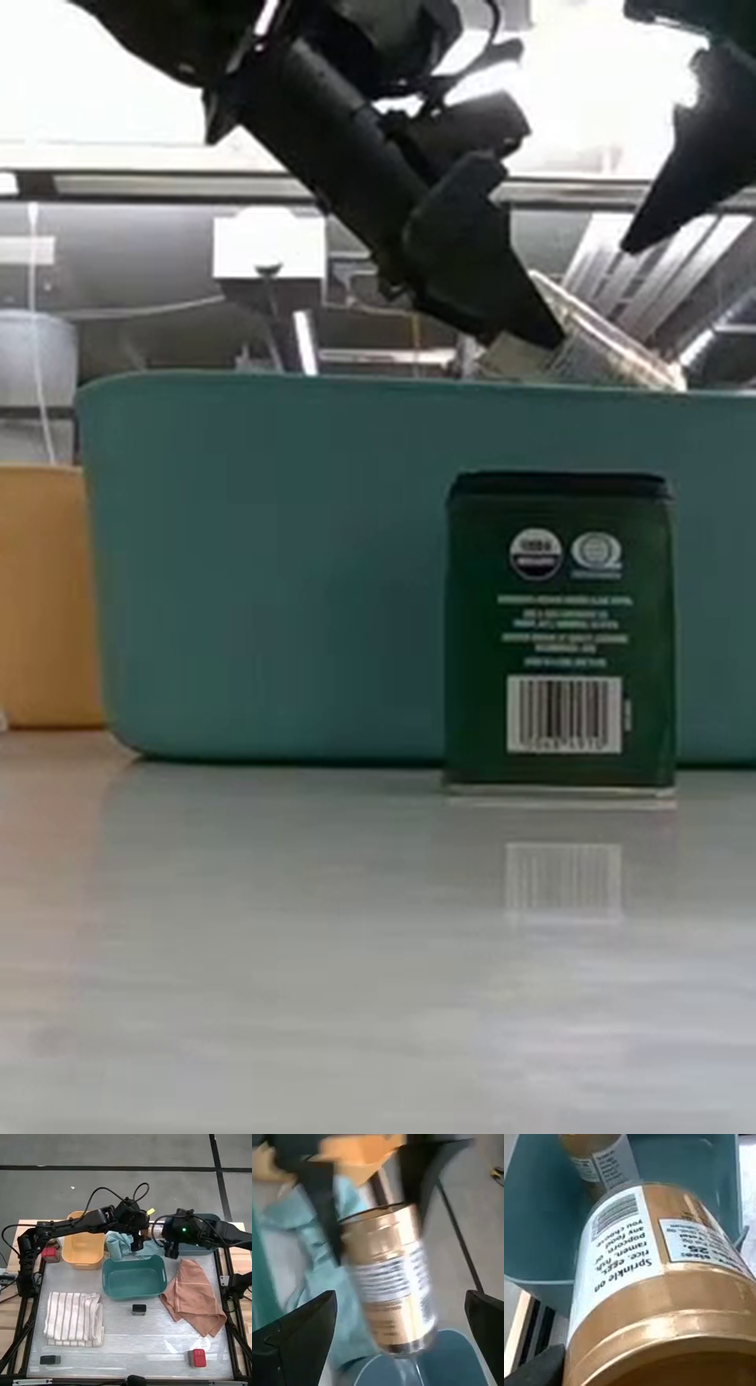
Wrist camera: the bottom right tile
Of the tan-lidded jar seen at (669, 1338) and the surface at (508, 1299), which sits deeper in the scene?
the surface at (508, 1299)
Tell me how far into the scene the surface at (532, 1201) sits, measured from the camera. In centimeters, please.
about 34.4 centimeters
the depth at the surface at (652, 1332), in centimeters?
about 6.9 centimeters
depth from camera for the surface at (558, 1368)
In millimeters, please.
about 88 millimeters
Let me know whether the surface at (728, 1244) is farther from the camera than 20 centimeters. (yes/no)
no
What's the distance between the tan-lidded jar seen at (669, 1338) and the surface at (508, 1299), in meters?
about 1.527 meters
